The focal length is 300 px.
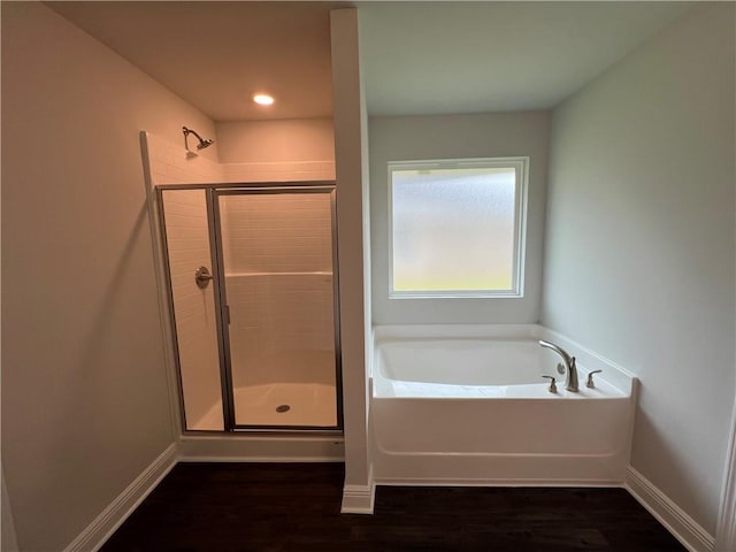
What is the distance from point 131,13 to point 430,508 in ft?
8.52

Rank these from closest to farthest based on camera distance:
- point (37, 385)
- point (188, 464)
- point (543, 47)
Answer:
point (37, 385) → point (543, 47) → point (188, 464)

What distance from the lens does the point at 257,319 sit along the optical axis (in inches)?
97.1

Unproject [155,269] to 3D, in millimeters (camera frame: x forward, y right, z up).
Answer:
(1756, -1238, 37)

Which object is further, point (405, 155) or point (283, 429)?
point (405, 155)

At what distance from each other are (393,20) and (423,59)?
345 mm

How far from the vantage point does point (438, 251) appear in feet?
8.59

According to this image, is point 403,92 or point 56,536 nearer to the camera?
point 56,536

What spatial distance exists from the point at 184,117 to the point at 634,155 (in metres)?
2.72

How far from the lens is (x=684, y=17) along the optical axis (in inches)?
50.7

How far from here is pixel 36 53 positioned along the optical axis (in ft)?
3.76

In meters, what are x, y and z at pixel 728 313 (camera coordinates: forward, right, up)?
(1.17, 1.40, -0.15)

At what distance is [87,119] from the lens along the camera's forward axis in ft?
4.40

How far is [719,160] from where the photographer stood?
3.88ft

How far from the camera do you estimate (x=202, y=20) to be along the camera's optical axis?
127 cm

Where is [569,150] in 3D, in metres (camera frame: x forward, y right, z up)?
(2.11, 1.42, 0.88)

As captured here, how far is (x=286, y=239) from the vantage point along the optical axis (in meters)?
2.55

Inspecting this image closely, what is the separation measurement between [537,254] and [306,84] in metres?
2.14

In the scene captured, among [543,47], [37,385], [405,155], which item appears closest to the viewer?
[37,385]

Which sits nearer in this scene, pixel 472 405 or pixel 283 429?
pixel 472 405

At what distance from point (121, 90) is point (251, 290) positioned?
1.45 m

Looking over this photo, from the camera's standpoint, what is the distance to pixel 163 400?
1801 mm

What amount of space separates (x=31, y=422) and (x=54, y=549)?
1.76ft
